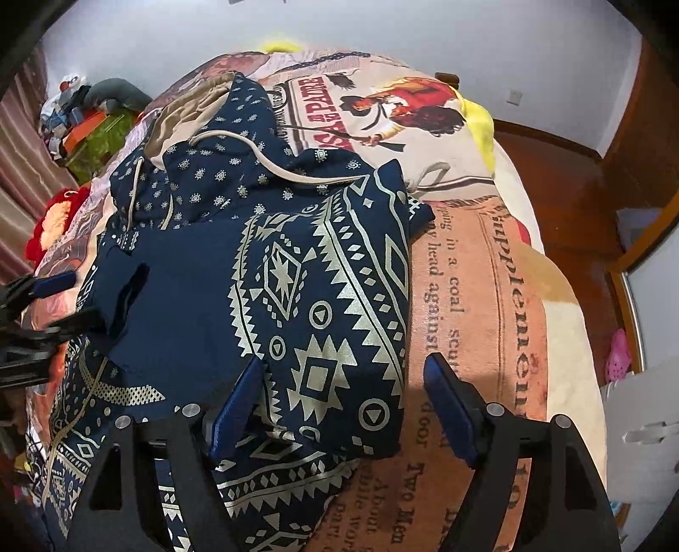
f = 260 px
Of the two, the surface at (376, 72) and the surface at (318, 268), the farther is the surface at (376, 72).
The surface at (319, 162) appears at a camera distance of 179mm.
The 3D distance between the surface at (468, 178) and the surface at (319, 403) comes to 208mm.
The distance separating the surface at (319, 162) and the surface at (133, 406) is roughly 231mm.
